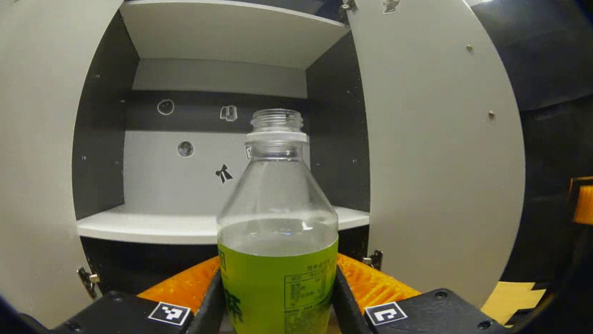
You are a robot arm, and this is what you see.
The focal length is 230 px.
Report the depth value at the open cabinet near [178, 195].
Roughly 47.4 centimeters.
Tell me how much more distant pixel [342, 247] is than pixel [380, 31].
My estimate is 13.2 centimeters.
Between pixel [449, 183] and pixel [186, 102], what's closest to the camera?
That would be pixel [449, 183].
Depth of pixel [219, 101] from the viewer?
It's 50.7 centimeters away.
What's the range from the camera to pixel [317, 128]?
It's roughly 55.5 centimeters from the lens.
